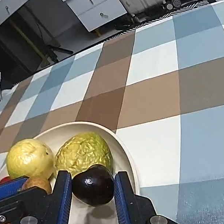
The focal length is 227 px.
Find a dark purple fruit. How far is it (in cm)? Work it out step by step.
Location: (93, 189)
Endpoints: (84, 171), (104, 204)
Size in the image = √((104 - 84)² + (204 - 171)²) = 39 px
Physical size ≈ 2.1 cm
Depth = focal length · physical size / size in the image = 227 · 2.1 / 39 = 12.2 cm
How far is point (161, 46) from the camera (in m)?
0.269
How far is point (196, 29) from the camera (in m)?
0.249
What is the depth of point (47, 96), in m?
0.377
